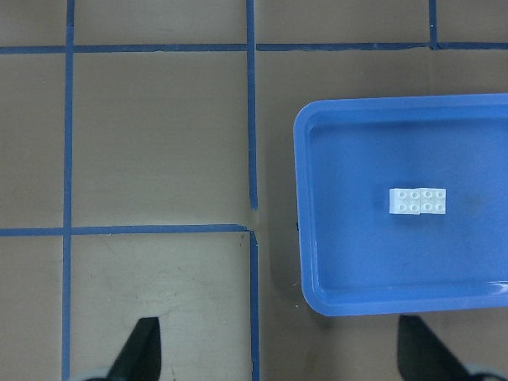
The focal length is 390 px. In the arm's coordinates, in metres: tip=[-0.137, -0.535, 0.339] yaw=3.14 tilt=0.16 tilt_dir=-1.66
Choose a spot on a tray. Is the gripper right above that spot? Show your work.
Tray: pixel (372, 261)
Spot straight below the gripper: (257, 240)
Offset right in the picture ≈ 0.149 m
Offset up in the picture ≈ -0.030 m
Picture right, in the arm's axes = (cos(yaw), sin(yaw)) = (cos(3.14), sin(3.14)) = (-1.000, 0.002)
Picture up, in the arm's axes = (-sin(yaw), cos(yaw)) = (-0.002, -1.000)
Move = offset right · picture right + offset up · picture up = 0.149 · (-1.000, 0.002) + (-0.030) · (-0.002, -1.000) = (-0.149, 0.030) m
Goal = tip + move = (-0.137, -0.535) + (-0.149, 0.030) = (-0.286, -0.505) m
Length of the move = √((-0.149)² + 0.030²) = 0.152 m
Lined up (within 0.02 m)? 0.152 ≥ 0.02, so no
